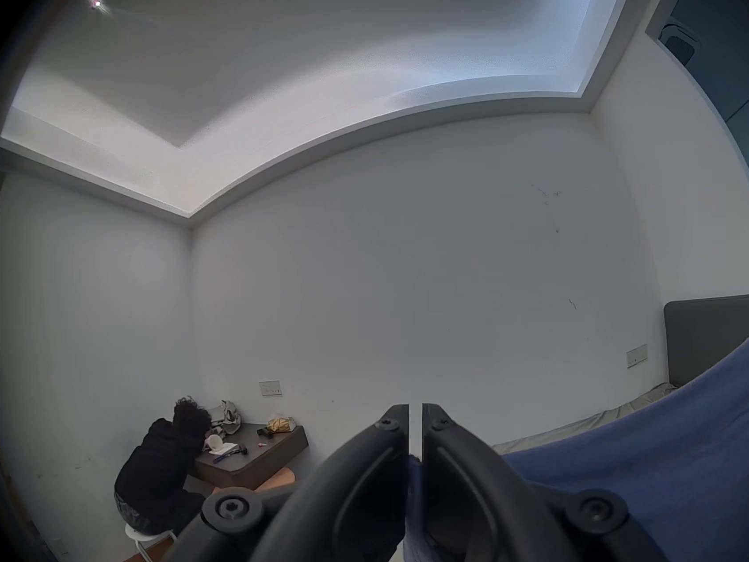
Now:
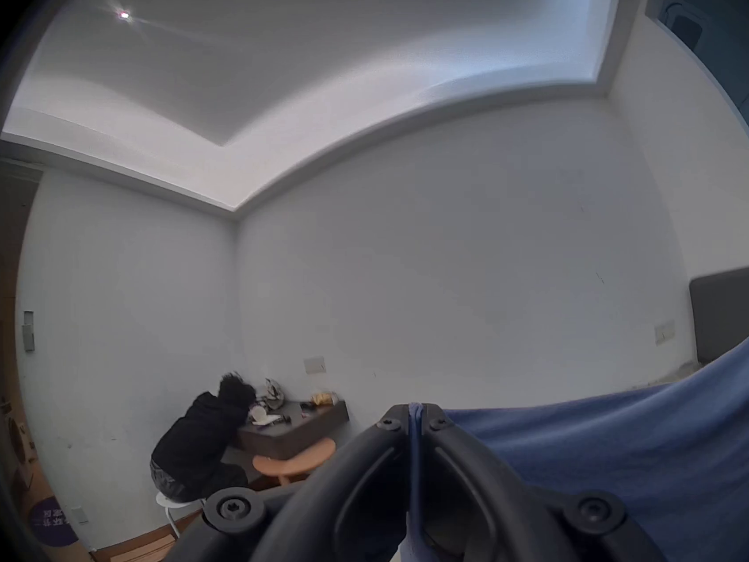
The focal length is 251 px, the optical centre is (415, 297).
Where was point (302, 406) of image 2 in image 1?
[259, 433]
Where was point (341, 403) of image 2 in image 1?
[299, 429]
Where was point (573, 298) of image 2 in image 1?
[544, 327]
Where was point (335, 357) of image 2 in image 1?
[291, 383]
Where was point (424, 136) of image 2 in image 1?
[392, 145]
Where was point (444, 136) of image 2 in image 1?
[413, 146]
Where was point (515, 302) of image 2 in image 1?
[482, 331]
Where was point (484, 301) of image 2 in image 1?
[449, 329]
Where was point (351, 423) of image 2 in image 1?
[310, 449]
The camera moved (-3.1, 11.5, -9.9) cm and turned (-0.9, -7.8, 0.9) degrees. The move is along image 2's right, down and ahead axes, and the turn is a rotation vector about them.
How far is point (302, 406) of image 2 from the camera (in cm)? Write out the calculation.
In image 1: (259, 433)
Lens distortion: too large to triangulate
Estimated depth ≈ 137.0 cm
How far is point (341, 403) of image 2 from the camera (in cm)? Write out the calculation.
In image 1: (299, 429)
Lens distortion: too large to triangulate
Estimated depth ≈ 145.5 cm
